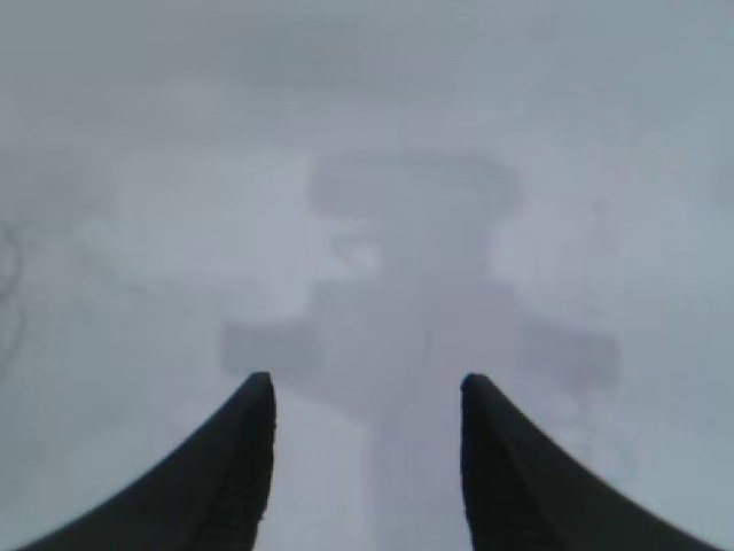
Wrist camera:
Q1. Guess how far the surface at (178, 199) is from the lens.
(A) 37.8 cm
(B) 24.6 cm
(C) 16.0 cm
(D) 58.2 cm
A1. (B) 24.6 cm

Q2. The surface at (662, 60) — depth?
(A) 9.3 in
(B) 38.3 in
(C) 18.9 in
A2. (A) 9.3 in

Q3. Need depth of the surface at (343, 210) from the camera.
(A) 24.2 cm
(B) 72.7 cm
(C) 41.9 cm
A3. (A) 24.2 cm

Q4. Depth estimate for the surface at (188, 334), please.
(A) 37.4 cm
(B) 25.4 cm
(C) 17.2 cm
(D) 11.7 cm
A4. (B) 25.4 cm

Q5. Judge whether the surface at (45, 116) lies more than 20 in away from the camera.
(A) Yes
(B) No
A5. (B) No

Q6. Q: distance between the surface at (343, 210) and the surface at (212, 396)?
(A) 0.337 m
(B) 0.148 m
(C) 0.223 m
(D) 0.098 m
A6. (D) 0.098 m

